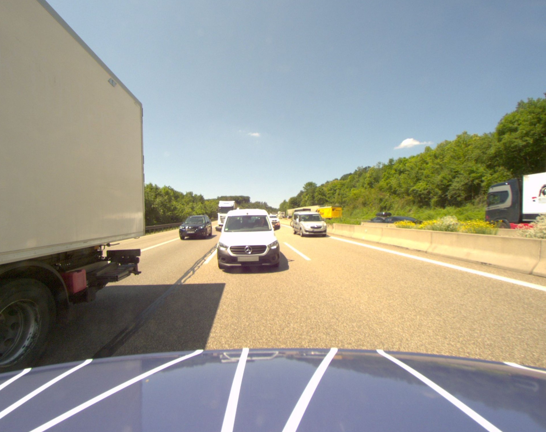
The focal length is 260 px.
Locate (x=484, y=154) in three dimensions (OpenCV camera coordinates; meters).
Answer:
(31.58, -9.25, 43.50)

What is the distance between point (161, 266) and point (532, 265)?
10149 mm

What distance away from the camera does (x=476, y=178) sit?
42479 mm

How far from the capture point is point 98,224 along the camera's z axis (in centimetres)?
358

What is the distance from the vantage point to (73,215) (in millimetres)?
3018

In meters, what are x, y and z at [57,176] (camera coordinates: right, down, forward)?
(-2.51, -0.46, 2.77)

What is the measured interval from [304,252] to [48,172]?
398 inches

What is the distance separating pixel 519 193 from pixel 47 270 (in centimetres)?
2487

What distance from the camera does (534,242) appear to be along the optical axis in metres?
7.03

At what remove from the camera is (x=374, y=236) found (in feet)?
47.5

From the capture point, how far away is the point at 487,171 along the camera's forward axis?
4212 cm

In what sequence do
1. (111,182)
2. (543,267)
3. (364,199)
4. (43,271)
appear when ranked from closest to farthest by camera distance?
1. (43,271)
2. (111,182)
3. (543,267)
4. (364,199)

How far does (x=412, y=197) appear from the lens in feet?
201

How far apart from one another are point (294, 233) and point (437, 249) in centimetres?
1270

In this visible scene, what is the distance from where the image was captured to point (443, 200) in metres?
50.3

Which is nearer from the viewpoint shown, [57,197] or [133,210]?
[57,197]

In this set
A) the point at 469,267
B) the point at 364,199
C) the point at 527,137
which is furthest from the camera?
the point at 364,199

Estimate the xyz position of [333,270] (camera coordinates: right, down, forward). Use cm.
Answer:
(169, 162, 790)

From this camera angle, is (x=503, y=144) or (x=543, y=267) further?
(x=503, y=144)

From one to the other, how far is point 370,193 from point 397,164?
34.4 feet

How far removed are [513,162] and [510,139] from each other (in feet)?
13.7

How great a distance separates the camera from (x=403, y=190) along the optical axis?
59185 mm

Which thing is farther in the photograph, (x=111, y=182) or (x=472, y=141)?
(x=472, y=141)
